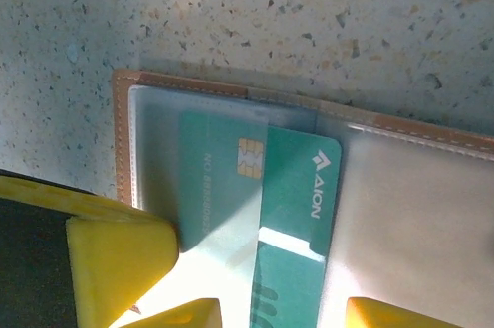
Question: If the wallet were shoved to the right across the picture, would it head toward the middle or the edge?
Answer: the edge

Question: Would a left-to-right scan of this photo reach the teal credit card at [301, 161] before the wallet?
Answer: yes

